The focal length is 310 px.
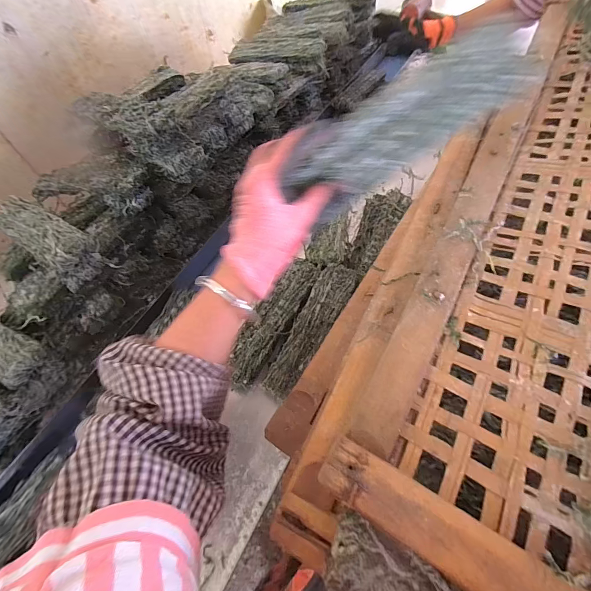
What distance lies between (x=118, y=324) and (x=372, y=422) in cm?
45.0

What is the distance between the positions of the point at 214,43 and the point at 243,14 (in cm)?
22.0

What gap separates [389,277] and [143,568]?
307 millimetres

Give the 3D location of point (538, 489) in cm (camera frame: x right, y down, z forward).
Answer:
(15.4, 12.3, 20.8)

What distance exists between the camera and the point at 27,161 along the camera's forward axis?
941 mm

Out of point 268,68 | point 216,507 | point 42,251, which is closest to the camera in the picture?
point 216,507

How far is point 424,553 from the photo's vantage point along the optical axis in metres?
0.19

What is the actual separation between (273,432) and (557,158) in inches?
16.17

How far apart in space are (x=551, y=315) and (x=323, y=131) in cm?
23.9

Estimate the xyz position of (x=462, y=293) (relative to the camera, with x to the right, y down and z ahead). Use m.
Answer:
(0.145, -0.002, 0.279)

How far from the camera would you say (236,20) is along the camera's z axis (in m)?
1.41

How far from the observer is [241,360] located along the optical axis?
0.45m

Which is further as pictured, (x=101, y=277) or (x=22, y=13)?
(x=22, y=13)

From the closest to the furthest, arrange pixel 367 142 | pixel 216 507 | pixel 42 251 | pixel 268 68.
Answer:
1. pixel 216 507
2. pixel 367 142
3. pixel 42 251
4. pixel 268 68

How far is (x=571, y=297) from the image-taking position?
26.0cm

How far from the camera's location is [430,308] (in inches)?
10.68

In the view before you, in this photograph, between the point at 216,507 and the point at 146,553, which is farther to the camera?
the point at 216,507

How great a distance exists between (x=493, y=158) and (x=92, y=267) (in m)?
0.51

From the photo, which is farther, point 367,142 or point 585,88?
point 585,88

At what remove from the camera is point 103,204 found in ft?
1.64

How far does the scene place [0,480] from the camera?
390mm

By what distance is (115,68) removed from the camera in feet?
3.51

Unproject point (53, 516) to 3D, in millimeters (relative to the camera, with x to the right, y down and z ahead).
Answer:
(-149, 136, 190)
